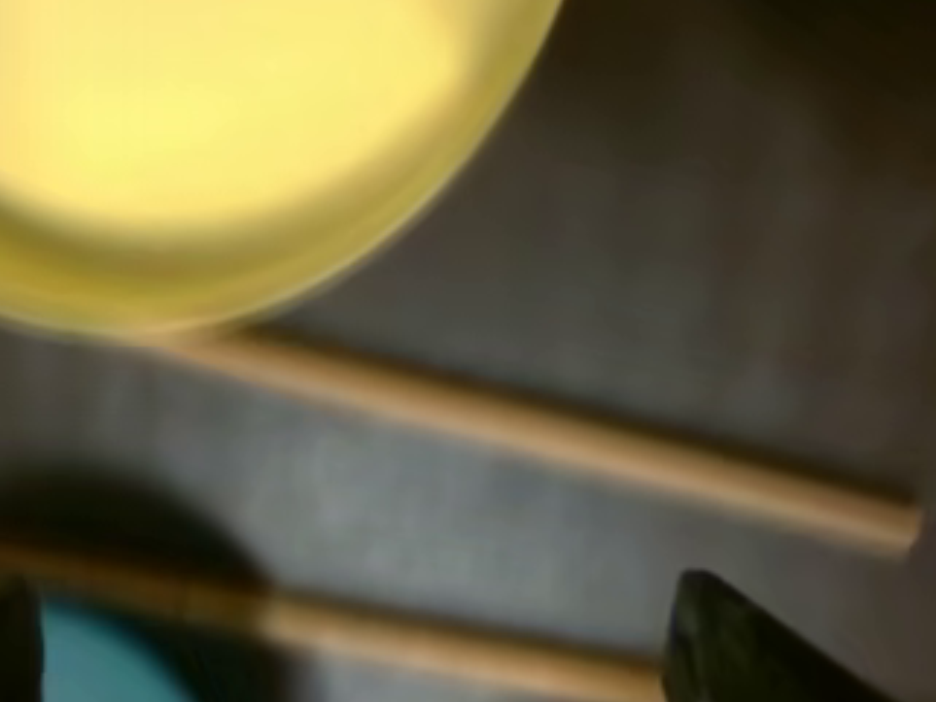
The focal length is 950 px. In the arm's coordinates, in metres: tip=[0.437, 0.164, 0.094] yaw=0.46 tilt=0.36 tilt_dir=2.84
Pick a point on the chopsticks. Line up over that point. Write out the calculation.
Chopsticks: pixel (584, 444)
Where the gripper would land: (473, 397)
Offset right in the image ≈ 0.022 m
Offset up in the image ≈ -0.008 m
Image right, in the arm's axes = (cos(yaw), sin(yaw)) = (cos(0.46), sin(0.46)) = (0.896, 0.444)
Image up, in the arm's axes = (-sin(yaw), cos(yaw)) = (-0.444, 0.896)
Move = offset right × image right + offset up × image up = 0.022 × (0.896, 0.444) + (-0.008) × (-0.444, 0.896) = (0.023, 0.003) m
Goal = tip + move = (0.437, 0.164) + (0.023, 0.003) = (0.460, 0.167) m
Length of the move = √(0.023² + 0.003²) = 0.023 m
Lined up already (within 0.02 m)? 0.023 ≥ 0.02, so no
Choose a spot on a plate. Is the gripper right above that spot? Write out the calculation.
Plate: pixel (135, 24)
Where the gripper would land: (473, 397)
Offset right in the image ≈ -0.070 m
Offset up in the image ≈ 0.073 m
Image right, in the arm's axes = (cos(yaw), sin(yaw)) = (cos(0.46), sin(0.46)) = (0.896, 0.444)
Image up, in the arm's axes = (-sin(yaw), cos(yaw)) = (-0.444, 0.896)
Move = offset right × image right + offset up × image up = -0.070 × (0.896, 0.444) + 0.073 × (-0.444, 0.896) = (-0.095, 0.034) m
Goal = tip + move = (0.437, 0.164) + (-0.095, 0.034) = (0.342, 0.198) m
Length of the move = √((-0.095)² + 0.034²) = 0.101 m
Lined up (within 0.02 m)? 0.101 ≥ 0.02, so no
